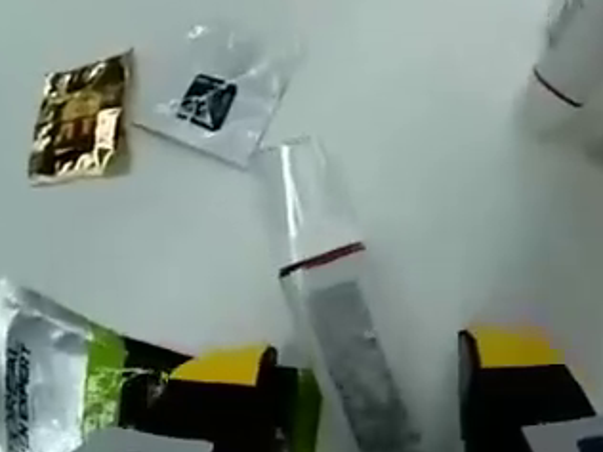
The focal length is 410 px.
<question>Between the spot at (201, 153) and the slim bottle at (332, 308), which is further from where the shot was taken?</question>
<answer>The spot at (201, 153).</answer>
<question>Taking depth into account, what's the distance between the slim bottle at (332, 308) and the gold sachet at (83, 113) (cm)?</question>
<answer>Approx. 15.3 centimetres.</answer>
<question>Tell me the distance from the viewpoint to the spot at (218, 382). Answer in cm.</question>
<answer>Approx. 9.0 centimetres.</answer>
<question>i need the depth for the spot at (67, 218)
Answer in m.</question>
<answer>Approx. 0.167 metres.</answer>
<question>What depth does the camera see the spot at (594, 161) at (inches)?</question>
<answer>Approx. 5.6 inches.</answer>
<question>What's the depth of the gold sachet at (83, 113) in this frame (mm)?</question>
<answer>Approx. 176 millimetres.</answer>
